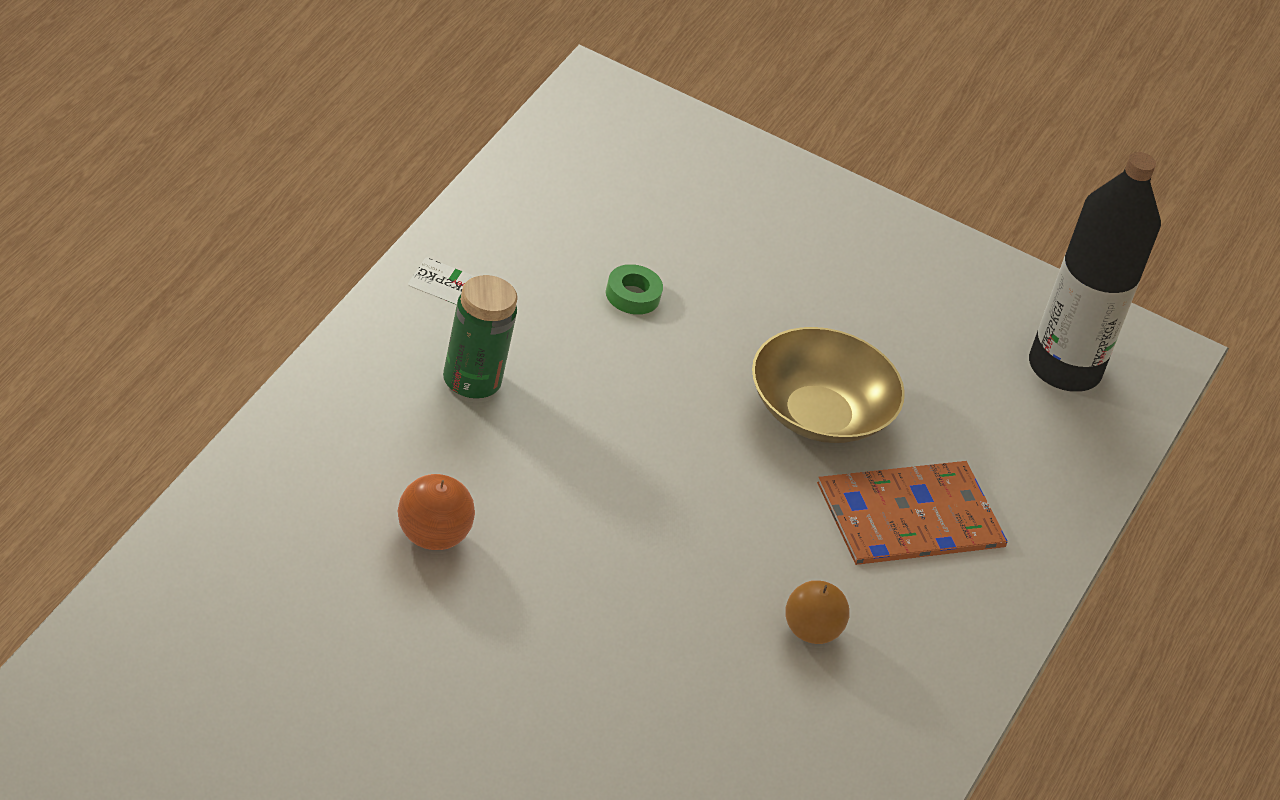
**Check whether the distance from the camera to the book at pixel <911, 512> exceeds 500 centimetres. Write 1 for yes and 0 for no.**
0

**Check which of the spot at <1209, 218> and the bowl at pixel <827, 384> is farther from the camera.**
The spot at <1209, 218>

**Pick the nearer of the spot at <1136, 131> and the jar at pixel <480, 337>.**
The jar at pixel <480, 337>

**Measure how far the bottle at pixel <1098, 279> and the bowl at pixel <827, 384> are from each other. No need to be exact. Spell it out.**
Thirty-two centimetres

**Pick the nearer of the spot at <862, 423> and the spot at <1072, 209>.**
The spot at <862, 423>

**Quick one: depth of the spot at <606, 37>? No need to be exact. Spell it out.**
Five hundred sixty-two centimetres

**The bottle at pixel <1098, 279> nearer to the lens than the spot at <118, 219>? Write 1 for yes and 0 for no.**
1

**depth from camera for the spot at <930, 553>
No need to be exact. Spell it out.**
Three hundred sixty-three centimetres

